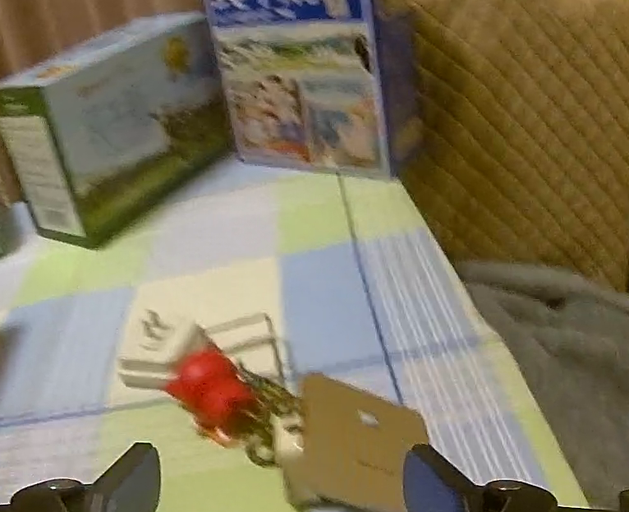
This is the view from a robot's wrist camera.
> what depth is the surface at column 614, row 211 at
Depth: 86.7 centimetres.
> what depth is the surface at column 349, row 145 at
Depth: 71.1 centimetres.
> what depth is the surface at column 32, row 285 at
Depth: 63.2 centimetres.
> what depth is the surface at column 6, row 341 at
Depth: 54.8 centimetres.
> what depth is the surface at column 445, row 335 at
Depth: 47.4 centimetres.
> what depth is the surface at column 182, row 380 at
Depth: 42.2 centimetres.
